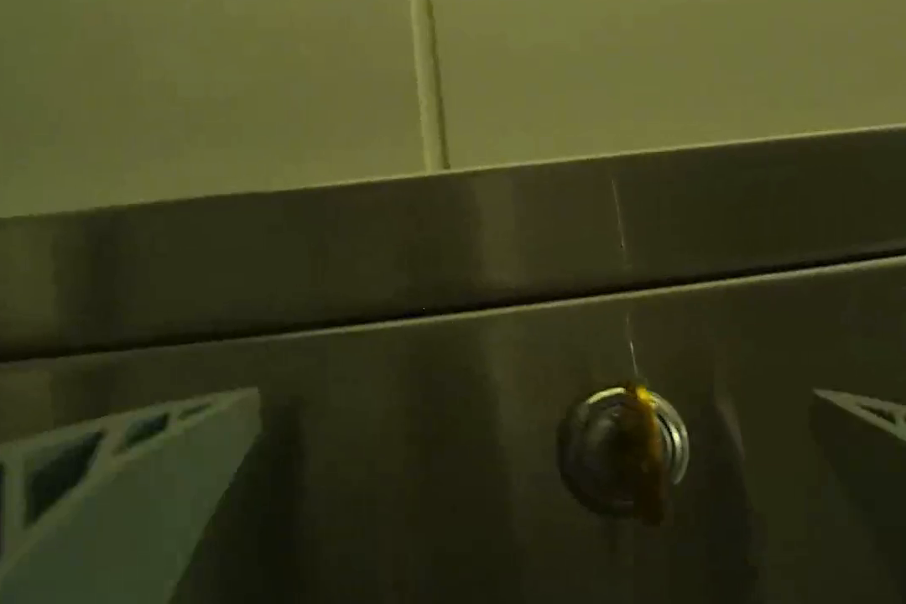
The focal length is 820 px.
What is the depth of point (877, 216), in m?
0.156
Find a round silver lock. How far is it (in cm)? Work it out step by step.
Pixel: (601, 450)
Edge pixels: (563, 420), (683, 480)
Span in the image = sqrt((683 - 563)^2 + (480 - 420)^2) = 134 px
Real span: about 2.3 cm
Depth = focal length * real span / span in the image = 820 * 2.3 / 134 = 14.1 cm
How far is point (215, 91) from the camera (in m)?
0.155
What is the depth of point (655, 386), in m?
0.143
